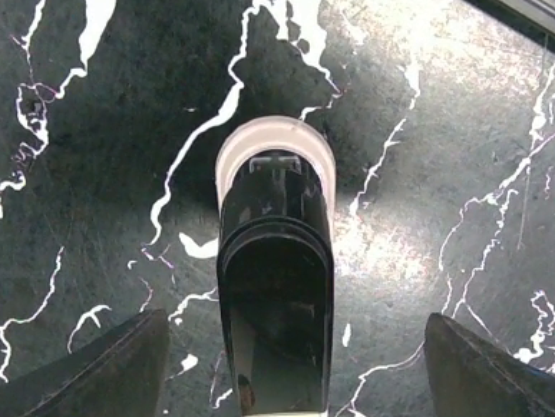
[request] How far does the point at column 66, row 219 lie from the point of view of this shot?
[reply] 186 mm
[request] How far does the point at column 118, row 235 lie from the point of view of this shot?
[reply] 188 mm
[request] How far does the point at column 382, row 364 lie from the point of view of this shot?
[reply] 209 mm
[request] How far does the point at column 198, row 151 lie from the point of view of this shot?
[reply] 179 mm
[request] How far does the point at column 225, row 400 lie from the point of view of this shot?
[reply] 215 mm
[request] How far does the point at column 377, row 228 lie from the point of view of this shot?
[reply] 189 mm
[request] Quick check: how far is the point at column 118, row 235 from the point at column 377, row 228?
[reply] 86 mm
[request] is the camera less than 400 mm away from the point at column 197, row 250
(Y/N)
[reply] Y
